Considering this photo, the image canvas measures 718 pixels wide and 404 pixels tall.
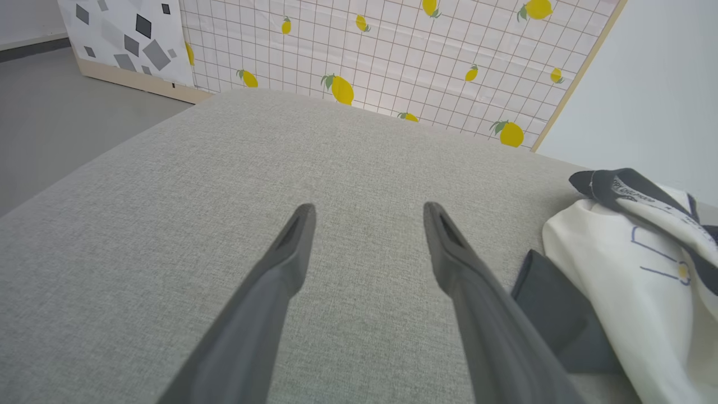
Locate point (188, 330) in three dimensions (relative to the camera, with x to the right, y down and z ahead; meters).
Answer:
(-0.096, 0.079, 0.148)

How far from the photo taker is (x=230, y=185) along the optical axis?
0.780 feet

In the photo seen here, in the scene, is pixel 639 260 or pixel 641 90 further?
pixel 641 90

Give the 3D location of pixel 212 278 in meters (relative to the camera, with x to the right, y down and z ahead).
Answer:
(-0.094, 0.056, 0.172)

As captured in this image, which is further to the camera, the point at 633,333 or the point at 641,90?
the point at 641,90

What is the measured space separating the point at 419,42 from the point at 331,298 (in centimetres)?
81.2

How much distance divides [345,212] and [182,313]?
130 mm

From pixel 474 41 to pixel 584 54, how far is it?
30.2 cm

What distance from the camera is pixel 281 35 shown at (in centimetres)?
83.9

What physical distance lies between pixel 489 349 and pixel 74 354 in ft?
0.657

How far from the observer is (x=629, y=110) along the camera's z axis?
886 mm

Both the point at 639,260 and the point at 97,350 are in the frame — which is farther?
the point at 639,260

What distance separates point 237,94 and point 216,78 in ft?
2.240

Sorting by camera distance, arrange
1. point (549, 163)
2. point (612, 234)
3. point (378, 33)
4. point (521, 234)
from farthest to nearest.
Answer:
1. point (378, 33)
2. point (549, 163)
3. point (521, 234)
4. point (612, 234)

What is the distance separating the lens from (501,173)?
33.2 centimetres

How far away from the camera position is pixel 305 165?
0.274 meters

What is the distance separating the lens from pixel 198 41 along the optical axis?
2.920ft

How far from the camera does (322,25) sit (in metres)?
0.803

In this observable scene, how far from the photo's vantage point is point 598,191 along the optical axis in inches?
8.98

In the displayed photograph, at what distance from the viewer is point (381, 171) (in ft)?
0.936

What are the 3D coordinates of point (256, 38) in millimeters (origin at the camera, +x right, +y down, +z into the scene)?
(-328, -482, 858)

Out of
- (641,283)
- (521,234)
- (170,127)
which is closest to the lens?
(641,283)

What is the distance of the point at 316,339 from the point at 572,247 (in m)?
0.202
